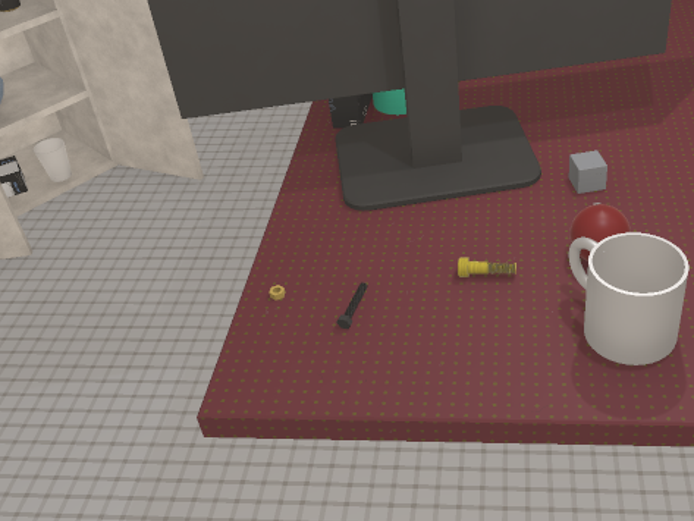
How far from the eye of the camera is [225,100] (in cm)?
90.0

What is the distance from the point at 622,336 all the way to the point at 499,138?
0.359 meters

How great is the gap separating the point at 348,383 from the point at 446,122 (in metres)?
0.332

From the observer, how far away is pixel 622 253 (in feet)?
2.334

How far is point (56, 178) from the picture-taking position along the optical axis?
2.186m

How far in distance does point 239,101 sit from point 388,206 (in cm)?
19.0

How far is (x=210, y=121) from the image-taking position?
2378mm

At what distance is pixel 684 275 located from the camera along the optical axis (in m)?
0.652

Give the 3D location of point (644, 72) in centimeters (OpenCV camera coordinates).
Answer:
(38.7, -24.4, 106.3)

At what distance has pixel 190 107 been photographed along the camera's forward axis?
90.3 centimetres

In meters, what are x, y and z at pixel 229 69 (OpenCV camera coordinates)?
(-0.119, -0.195, 0.878)

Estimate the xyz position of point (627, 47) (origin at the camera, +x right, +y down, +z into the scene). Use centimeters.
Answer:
(30.5, -23.2, 89.3)

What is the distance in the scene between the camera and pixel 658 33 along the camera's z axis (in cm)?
88.4

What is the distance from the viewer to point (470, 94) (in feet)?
3.516

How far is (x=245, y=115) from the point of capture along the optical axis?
2.381 m
